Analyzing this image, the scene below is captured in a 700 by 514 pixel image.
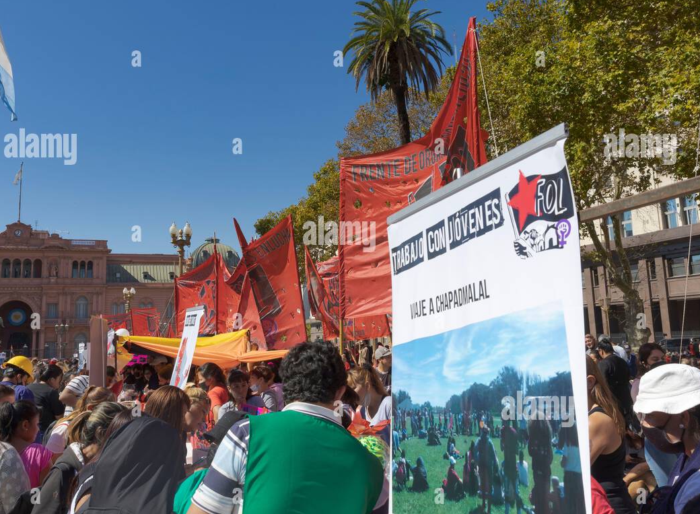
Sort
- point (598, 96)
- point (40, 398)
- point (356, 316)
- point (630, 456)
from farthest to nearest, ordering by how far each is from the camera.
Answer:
point (598, 96) > point (356, 316) > point (40, 398) > point (630, 456)

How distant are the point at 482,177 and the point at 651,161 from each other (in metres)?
20.2

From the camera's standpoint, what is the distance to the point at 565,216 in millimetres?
1825

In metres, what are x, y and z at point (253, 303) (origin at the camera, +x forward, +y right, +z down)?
(12.10, -1.94, 0.94)

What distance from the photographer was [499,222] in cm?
211

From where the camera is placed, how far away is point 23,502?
10.3ft

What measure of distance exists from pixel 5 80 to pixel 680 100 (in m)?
15.1

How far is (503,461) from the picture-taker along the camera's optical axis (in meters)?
2.06

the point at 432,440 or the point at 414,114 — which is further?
the point at 414,114

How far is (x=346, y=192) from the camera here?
8.30 meters

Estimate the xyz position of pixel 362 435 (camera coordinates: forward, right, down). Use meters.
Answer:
(4.05, 0.08, 1.20)

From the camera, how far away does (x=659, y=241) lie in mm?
40834

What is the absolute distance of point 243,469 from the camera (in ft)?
6.95

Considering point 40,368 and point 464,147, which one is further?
point 40,368

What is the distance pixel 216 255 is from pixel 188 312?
8854 mm

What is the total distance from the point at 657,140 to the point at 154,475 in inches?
779

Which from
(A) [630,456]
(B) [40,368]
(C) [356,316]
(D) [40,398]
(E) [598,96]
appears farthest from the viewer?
(E) [598,96]

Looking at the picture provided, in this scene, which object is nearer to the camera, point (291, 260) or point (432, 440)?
point (432, 440)

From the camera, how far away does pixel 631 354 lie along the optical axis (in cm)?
1555

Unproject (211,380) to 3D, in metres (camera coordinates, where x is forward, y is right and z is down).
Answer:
(7.46, -1.72, 1.53)

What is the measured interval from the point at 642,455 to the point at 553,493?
441 centimetres

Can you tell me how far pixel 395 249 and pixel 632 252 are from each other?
45.0 meters

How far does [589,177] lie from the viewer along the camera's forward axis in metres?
19.7
